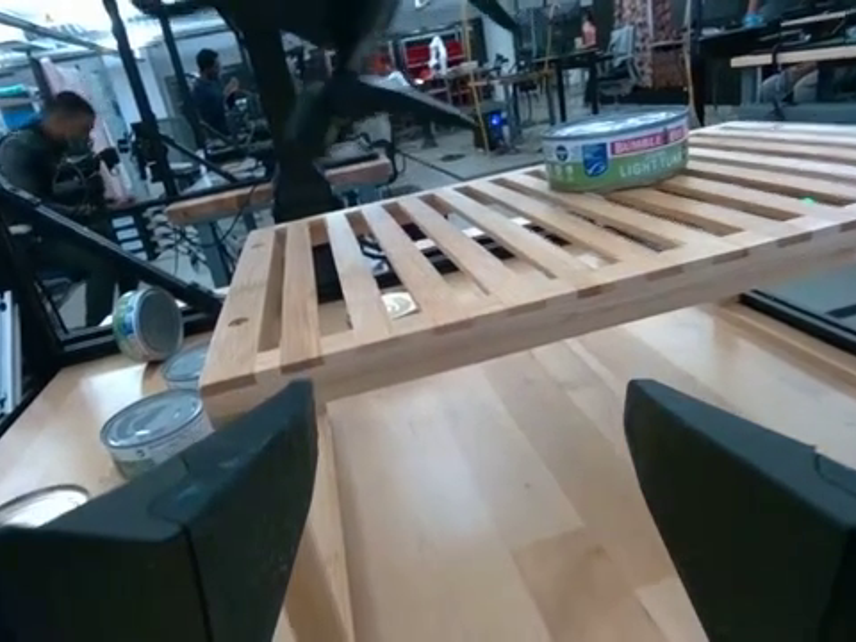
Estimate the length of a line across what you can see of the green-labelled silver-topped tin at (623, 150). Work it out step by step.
True span ~ 8.1 cm
Edge pixels: (544, 162), (685, 142)
Span in the image = sqrt((685 - 544)**2 + (162 - 142)**2) = 142 px
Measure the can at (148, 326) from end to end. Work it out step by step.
True span ~ 8.8 cm
Edge pixels: (148, 289), (148, 361)
Span in the image = 361 - 289 = 72 px
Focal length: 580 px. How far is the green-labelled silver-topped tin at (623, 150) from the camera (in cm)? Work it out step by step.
Depth = focal length * true span / span in the image = 580 * 8.1 / 142 = 33.1 cm
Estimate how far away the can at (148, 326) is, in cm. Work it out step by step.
Depth = focal length * true span / span in the image = 580 * 8.8 / 72 = 70.9 cm
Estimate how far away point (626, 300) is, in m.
0.216
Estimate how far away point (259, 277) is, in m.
0.307
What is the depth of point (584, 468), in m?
0.360
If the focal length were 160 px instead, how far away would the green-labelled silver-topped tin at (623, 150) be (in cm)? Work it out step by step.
Depth = focal length * true span / span in the image = 160 * 8.1 / 142 = 9.1 cm
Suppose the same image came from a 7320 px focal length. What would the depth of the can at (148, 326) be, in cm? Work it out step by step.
Depth = focal length * true span / span in the image = 7320 * 8.8 / 72 = 894.7 cm
